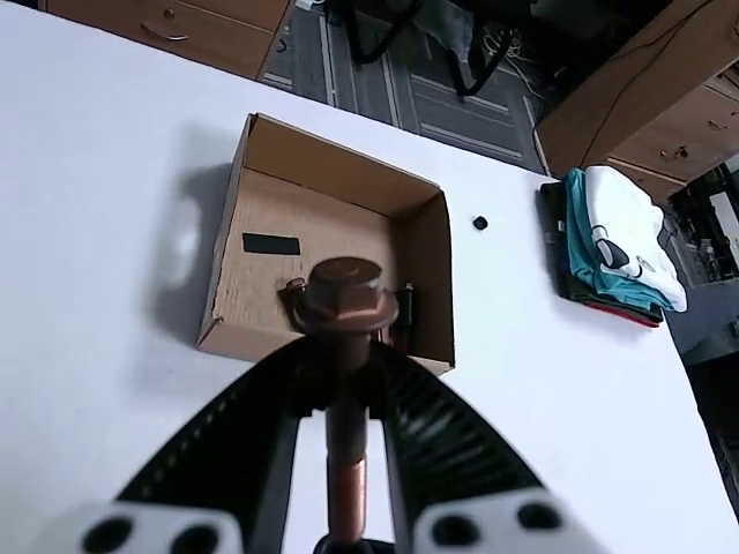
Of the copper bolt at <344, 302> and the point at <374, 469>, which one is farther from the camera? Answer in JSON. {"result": "point at <374, 469>"}
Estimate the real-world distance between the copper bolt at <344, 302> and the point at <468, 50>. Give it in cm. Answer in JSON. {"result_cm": 313.1}
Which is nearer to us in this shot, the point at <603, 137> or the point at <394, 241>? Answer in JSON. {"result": "point at <394, 241>"}
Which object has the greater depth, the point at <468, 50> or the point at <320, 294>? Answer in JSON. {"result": "point at <468, 50>"}
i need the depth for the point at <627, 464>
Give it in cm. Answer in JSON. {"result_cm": 56.1}
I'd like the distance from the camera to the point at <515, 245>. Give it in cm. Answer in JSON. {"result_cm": 64.8}
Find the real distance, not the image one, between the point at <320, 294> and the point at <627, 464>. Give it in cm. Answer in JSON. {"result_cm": 56.3}
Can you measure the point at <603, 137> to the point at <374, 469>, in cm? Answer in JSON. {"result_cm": 246.5}
